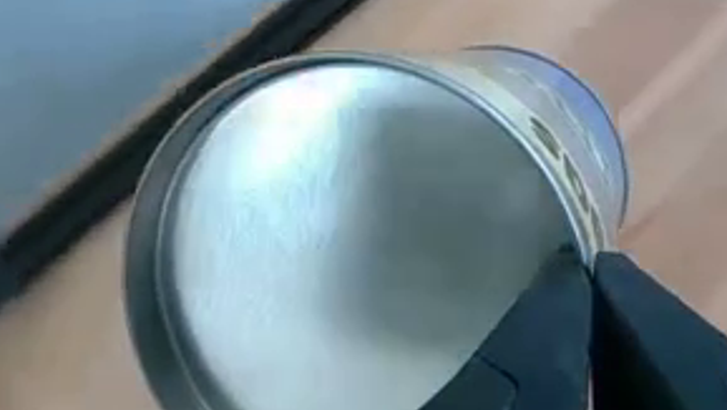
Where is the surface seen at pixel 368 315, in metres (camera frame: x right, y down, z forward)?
(0.001, 0.017, 0.129)

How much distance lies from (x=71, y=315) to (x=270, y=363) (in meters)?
0.30

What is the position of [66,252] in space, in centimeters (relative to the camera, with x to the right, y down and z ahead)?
(-13.9, 2.2, 42.2)

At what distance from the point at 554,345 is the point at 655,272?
322 mm

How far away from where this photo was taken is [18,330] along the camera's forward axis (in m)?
0.41

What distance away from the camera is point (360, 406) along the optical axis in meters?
0.13

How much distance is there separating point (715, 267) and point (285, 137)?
0.30 metres

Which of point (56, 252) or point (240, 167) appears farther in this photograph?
point (56, 252)

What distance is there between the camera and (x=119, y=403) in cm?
39.4

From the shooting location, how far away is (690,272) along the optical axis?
37.0 centimetres

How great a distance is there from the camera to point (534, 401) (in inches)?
2.57

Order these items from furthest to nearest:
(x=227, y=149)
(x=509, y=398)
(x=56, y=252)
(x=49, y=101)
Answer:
(x=49, y=101)
(x=56, y=252)
(x=227, y=149)
(x=509, y=398)

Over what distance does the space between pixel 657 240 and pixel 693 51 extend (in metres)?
0.11

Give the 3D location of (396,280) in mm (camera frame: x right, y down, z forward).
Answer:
(5, 11, 127)

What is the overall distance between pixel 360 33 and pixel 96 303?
0.19 meters

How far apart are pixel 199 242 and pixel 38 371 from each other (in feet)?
1.00

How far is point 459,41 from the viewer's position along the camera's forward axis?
43.0 centimetres

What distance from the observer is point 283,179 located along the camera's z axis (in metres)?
0.13

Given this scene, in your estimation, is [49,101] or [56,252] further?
[49,101]

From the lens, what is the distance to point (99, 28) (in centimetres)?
147.8

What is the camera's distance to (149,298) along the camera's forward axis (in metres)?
0.13

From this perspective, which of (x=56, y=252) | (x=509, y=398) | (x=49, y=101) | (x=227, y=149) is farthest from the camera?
(x=49, y=101)
